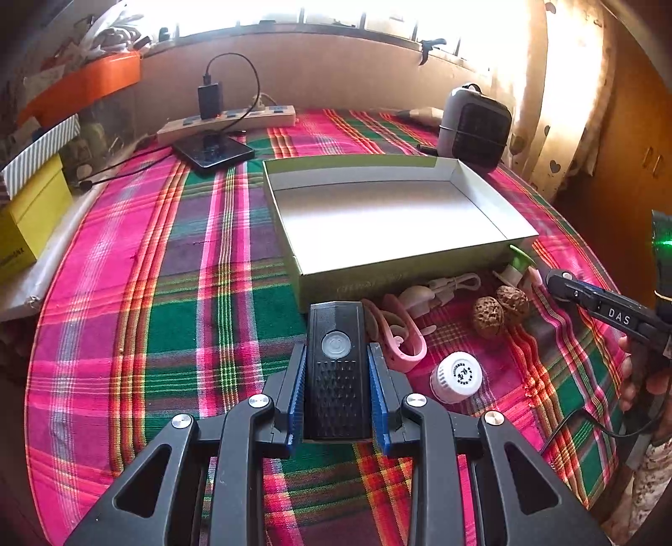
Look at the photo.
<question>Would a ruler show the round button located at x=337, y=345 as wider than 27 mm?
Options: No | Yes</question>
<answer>No</answer>
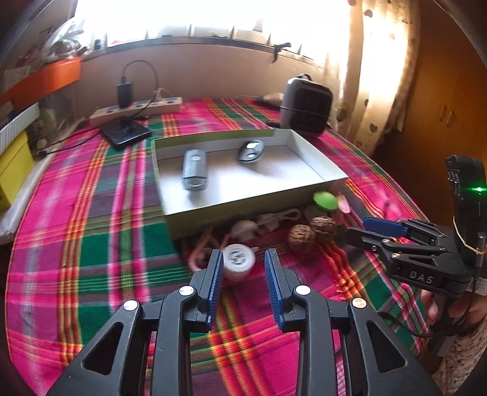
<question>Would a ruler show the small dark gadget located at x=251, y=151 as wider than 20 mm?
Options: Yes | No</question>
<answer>Yes</answer>
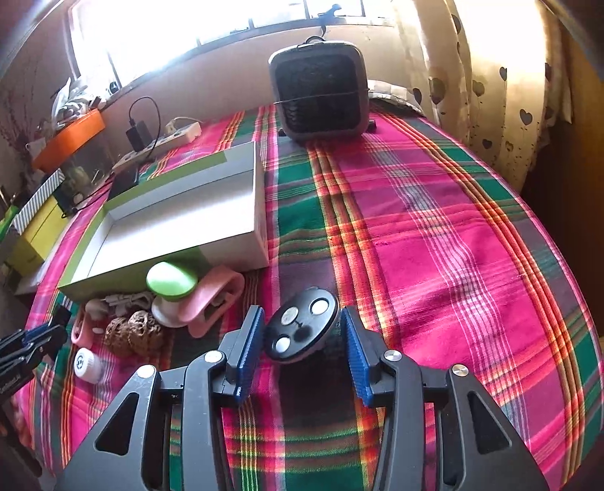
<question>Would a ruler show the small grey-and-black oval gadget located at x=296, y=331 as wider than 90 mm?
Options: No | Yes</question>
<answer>No</answer>
